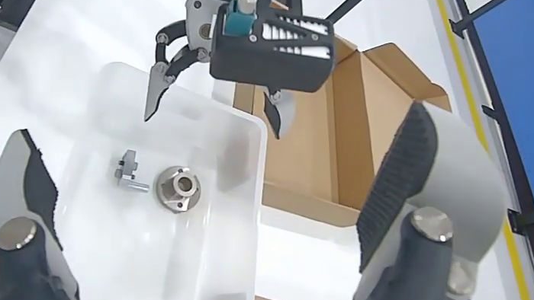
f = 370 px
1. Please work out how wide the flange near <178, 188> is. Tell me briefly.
Around 4.9 centimetres, I'd say.
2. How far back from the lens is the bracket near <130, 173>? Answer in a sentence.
I'd say 40.3 centimetres.
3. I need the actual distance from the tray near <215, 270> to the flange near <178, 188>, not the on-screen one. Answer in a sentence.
That's roughly 9.4 centimetres.
